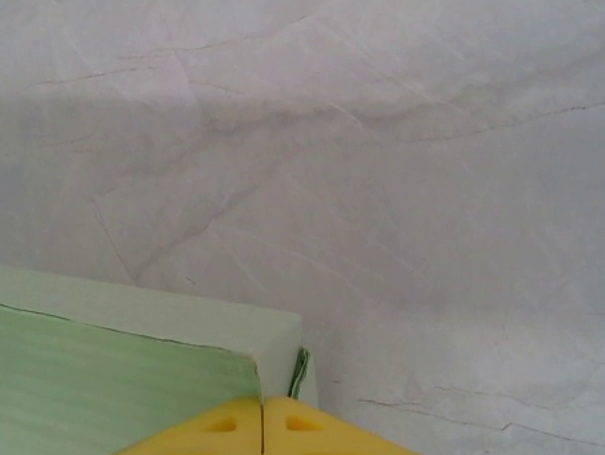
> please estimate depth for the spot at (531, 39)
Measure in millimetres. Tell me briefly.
Seen from the camera, the spot at (531, 39) lies at a depth of 202 millimetres.
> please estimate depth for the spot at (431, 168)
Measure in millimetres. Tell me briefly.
Seen from the camera, the spot at (431, 168) lies at a depth of 200 millimetres.
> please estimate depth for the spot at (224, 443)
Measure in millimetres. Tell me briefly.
Seen from the camera, the spot at (224, 443) lies at a depth of 72 millimetres.
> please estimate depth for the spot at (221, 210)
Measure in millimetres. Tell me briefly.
Seen from the camera, the spot at (221, 210) lies at a depth of 212 millimetres.
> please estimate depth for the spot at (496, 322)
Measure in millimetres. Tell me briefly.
Seen from the camera, the spot at (496, 322) lies at a depth of 187 millimetres.
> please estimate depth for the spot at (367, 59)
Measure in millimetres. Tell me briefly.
Seen from the camera, the spot at (367, 59) lies at a depth of 213 millimetres.
